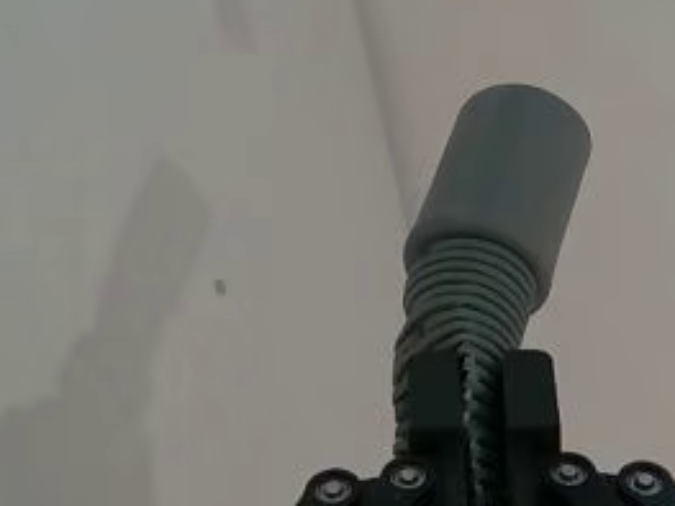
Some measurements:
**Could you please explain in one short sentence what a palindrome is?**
A palindrome is a word or phrase that reads the same forwards and backwards.

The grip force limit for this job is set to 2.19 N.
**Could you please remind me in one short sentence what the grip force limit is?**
The grip force limit is 2.19 N.

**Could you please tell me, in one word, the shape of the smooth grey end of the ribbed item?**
Cylindrical

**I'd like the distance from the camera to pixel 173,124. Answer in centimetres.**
31.2

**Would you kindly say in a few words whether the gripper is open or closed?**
Closed around an object

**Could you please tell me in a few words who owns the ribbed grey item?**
Sorry, the photo can't tell

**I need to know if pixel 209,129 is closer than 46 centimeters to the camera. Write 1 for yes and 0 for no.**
1

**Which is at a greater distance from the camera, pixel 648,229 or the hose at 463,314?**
pixel 648,229

